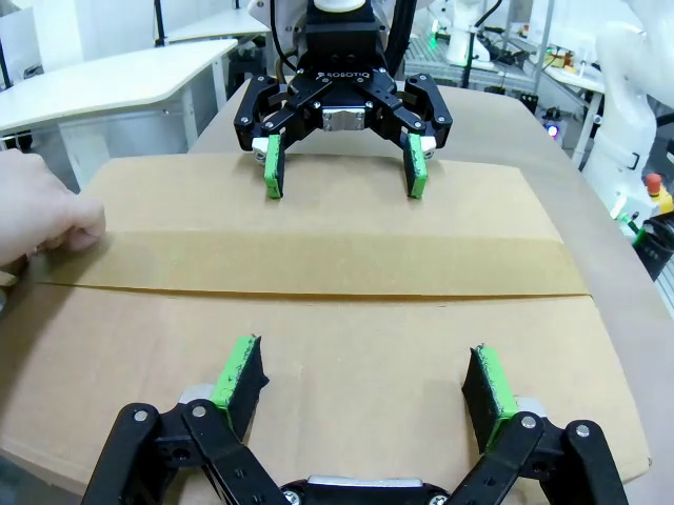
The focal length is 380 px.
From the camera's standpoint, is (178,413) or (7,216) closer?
(178,413)

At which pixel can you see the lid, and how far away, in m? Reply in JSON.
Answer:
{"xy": [316, 315], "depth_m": 0.165}

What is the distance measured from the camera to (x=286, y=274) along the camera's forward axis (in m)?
0.190

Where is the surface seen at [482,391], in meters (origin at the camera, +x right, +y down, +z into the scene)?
(0.048, 0.044, 0.115)

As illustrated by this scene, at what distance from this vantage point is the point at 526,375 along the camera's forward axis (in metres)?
0.141

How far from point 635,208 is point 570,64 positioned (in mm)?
1350

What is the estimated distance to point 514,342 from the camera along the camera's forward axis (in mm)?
153

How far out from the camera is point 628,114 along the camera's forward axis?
48.3 cm

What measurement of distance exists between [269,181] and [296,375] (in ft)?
0.436

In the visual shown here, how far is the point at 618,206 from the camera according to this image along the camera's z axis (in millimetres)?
560

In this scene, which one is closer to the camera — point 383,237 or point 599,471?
point 599,471

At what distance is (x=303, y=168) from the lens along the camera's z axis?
0.895 ft

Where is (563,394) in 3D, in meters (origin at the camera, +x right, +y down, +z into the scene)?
(0.094, 0.057, 0.133)

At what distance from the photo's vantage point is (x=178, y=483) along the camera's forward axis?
0.355 feet

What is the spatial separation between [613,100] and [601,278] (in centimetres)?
39.0

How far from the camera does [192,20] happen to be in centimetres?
193.7

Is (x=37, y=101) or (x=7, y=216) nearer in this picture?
(x=7, y=216)

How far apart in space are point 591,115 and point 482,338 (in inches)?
71.62
